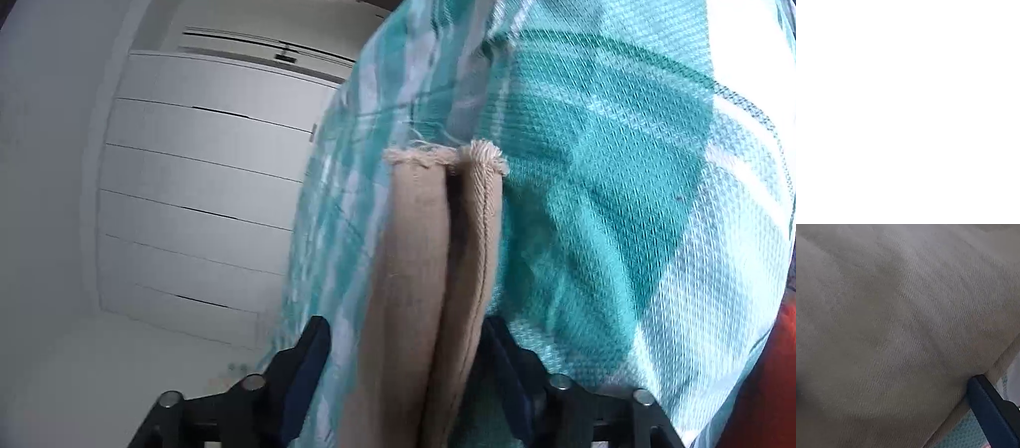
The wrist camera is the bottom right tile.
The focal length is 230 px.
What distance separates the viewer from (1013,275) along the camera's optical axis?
0.385ft

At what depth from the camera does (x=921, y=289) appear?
0.111m

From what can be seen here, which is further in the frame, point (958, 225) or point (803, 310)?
point (958, 225)

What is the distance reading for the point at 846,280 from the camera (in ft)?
0.376

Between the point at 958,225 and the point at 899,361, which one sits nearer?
the point at 899,361

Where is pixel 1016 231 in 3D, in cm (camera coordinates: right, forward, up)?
(7.8, 13.7, 6.9)

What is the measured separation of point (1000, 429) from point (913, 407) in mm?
39

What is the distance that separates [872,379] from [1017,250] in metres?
0.115

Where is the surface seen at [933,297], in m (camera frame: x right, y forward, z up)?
(0.012, 0.110, 0.018)

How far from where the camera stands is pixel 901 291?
111mm

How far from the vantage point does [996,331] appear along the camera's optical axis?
11.1cm

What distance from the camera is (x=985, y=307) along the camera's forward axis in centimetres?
11.2

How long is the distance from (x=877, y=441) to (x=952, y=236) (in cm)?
12.0

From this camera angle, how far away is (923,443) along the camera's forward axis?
0.316ft

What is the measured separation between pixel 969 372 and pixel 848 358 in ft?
0.186

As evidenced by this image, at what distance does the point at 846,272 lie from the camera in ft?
0.380

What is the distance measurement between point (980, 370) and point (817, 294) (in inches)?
3.56

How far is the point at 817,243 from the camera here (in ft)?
0.399

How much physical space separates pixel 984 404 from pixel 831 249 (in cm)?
11.2

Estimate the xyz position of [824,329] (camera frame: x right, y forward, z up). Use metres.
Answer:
(-0.041, 0.108, 0.003)

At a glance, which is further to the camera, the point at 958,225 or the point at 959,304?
the point at 958,225
